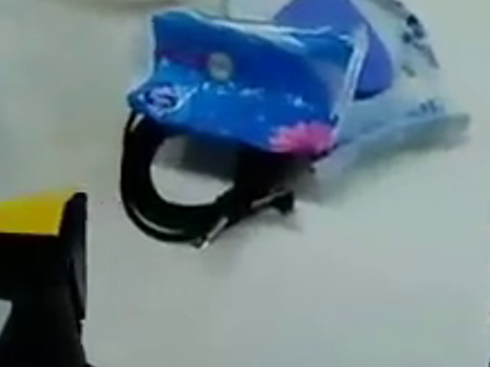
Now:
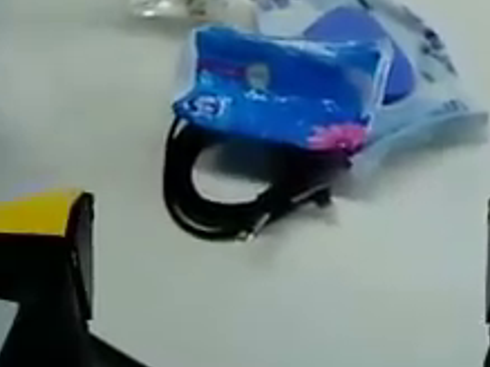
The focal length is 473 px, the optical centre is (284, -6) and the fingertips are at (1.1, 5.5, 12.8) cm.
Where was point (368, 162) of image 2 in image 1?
[335, 165]
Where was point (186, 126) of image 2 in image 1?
[142, 120]
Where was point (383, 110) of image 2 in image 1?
[356, 107]
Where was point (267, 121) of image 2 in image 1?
[227, 117]
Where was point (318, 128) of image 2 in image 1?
[281, 128]
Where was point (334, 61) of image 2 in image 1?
[302, 51]
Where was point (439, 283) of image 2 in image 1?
[411, 295]
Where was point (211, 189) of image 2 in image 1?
[169, 188]
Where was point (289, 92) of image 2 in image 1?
[254, 85]
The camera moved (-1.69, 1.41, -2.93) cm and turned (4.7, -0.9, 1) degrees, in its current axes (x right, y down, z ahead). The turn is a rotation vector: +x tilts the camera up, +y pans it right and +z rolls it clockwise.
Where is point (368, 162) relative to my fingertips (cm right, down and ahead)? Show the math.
In image 1: (335, 165)
Lens distortion: noticeable, but triangulation still works here
Without the rotation = (335, 165) rotated by (-4.7, 0.9, -1) degrees = (348, 210)
Shift in y = 210 - 162 = 48 px
Pixels from centre = 210 - (-6) = 216 px
Depth = (focal length * move down - pixels from centre * move ahead) / shift = (473 * 1.41 - 216 * (-2.93)) / 48 = (666.93 - (-632.88)) / 48 = 1299.81 / 48 = 27.1 cm
Right of the camera ~ 5.0 cm
Down from the camera ~ 10.1 cm
Offset = (right, down, depth) - fingertips = (5.0, 10.1, 27.1) - (1.1, 5.5, 12.8) = (3.9, 4.6, 14.3) cm
Would closing now pinch that exact spot? no
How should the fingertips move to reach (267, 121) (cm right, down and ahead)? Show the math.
In image 1: (227, 117)
Lens distortion: small
Without the rotation = (227, 117) rotated by (-4.7, 0.9, -1) degrees = (236, 160)
Shift in y = 160 - 121 = 39 px
Pixels from centre = 160 - (-6) = 166 px
Depth = (focal length * move down - pixels from centre * move ahead) / shift = (473 * 1.41 - 166 * (-2.93)) / 39 = (666.93 - (-486.38)) / 39 = 1153.31 / 39 = 29.6 cm
Right of the camera ~ -1.1 cm
Down from the camera ~ 8.1 cm
Offset = (right, down, depth) - fingertips = (-1.1, 8.1, 29.6) - (1.1, 5.5, 12.8) = (-2.2, 2.6, 16.8) cm
Would closing now pinch that exact spot? no
